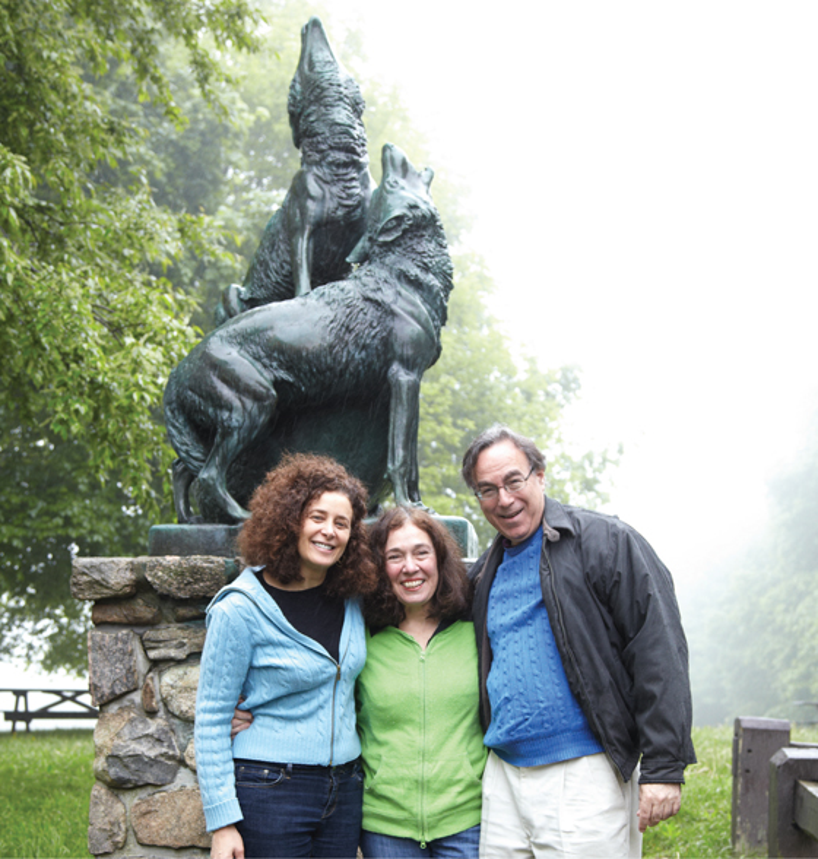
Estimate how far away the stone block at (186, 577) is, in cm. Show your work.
Edges: (144, 573), (238, 573)
True span: about 33.5 cm
Span in the image = 238 - 144 = 94 px
Focal length: about 830 px
Distance from the camera = focal length * true span / span in the image = 830 * 33.5 / 94 = 295.8 cm
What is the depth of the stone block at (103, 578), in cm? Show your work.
Edges: (70, 579), (136, 578)
True span: about 23.5 cm
Span in the image = sqrt((136 - 70)^2 + (579 - 578)^2) = 66 px
Distance from the camera = focal length * true span / span in the image = 830 * 23.5 / 66 = 295.5 cm
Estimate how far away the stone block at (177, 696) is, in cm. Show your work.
Edges: (189, 663), (183, 720)
True span: about 20.2 cm
Span in the image = sqrt((189 - 183)^2 + (720 - 663)^2) = 57 px
Distance from the camera = focal length * true span / span in the image = 830 * 20.2 / 57 = 294.1 cm
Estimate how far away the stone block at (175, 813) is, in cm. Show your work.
Edges: (130, 817), (204, 817)
True span: about 25.2 cm
Span in the image = 204 - 130 = 74 px
Distance from the camera = focal length * true span / span in the image = 830 * 25.2 / 74 = 282.6 cm
